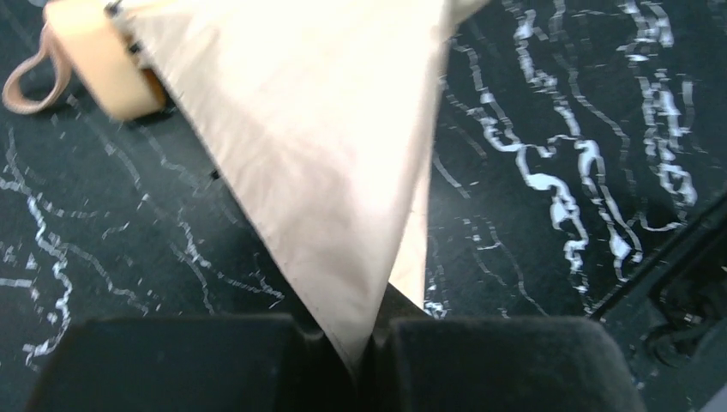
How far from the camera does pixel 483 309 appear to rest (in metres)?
0.249

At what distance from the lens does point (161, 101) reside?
0.602ft

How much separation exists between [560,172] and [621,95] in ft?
0.268

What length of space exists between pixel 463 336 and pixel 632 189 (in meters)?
0.320

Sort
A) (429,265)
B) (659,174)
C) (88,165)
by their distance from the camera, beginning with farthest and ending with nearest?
(659,174), (429,265), (88,165)

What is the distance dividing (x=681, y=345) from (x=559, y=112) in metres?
0.212

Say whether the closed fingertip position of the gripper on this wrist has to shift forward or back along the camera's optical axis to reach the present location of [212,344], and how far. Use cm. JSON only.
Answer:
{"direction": "back", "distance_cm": 11.7}

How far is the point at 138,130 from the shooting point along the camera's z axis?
0.635ft

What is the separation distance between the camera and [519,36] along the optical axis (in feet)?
0.828

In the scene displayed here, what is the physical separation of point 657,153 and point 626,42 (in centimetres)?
8.8

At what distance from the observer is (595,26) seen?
0.269 meters

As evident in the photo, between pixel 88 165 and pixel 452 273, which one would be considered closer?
pixel 88 165

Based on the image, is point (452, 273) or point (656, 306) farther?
point (656, 306)

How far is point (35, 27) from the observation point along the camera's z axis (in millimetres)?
181

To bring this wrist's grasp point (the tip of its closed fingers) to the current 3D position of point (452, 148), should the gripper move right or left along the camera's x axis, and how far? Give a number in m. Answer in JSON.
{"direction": "right", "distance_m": 0.064}

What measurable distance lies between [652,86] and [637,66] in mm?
21

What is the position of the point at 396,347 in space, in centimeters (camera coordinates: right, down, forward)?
(0.4, 1.3, 3.6)

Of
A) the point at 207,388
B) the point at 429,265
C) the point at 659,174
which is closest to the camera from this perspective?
the point at 207,388

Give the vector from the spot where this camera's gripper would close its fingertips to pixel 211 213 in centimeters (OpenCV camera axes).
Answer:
(-7.8, -1.6, 5.4)

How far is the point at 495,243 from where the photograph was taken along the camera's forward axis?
0.821 ft

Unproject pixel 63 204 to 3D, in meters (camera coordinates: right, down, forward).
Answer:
(-0.148, -0.003, 0.185)

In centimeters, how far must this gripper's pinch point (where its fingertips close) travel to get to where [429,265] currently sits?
10.3

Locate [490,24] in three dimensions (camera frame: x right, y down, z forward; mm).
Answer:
(90, -124, 246)

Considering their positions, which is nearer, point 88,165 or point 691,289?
point 88,165

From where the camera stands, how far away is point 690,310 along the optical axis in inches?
11.43

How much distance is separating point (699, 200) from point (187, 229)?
0.384m

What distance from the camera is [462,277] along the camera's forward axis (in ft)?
0.802
